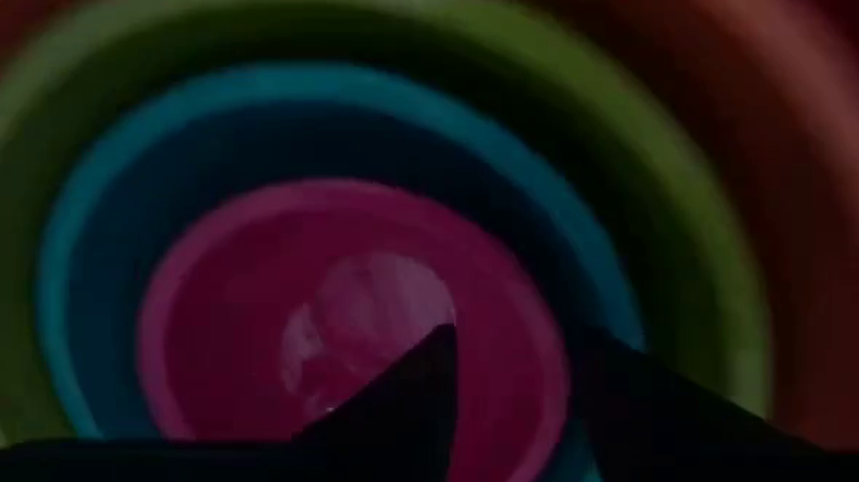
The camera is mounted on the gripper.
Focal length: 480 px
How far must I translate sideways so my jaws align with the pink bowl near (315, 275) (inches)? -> 2.1 inches to the left.
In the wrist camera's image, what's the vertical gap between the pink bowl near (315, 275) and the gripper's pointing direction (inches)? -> 0.2 inches up.
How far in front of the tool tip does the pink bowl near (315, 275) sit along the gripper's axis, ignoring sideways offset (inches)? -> 1.2 inches.
